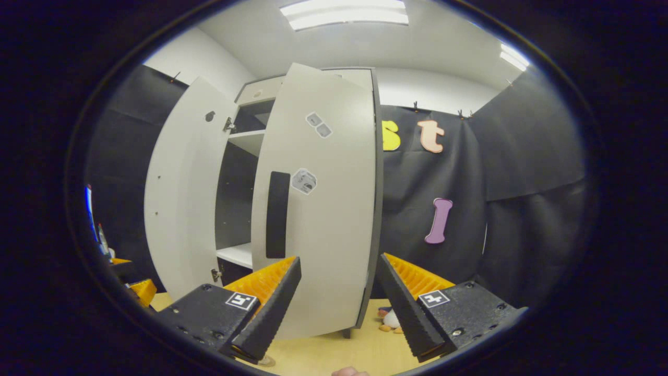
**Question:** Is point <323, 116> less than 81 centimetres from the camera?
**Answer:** yep

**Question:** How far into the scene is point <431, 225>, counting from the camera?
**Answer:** 81.5 centimetres

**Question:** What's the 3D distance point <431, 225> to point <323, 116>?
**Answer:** 85.1 centimetres

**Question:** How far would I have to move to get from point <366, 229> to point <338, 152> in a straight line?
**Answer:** 20.0 centimetres

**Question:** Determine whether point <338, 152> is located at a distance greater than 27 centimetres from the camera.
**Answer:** yep

